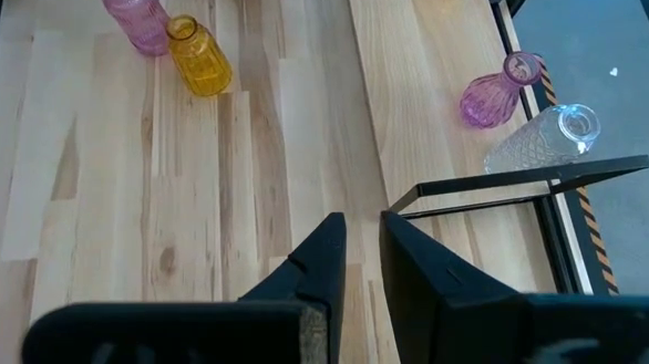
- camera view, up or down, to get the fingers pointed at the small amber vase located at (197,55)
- Up.
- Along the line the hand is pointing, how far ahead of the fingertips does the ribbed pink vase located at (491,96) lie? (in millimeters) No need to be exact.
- Around 297 mm to go.
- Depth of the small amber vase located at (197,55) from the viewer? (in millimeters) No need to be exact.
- It's roughly 429 mm from the lens.
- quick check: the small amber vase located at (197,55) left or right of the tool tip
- Easy: left.
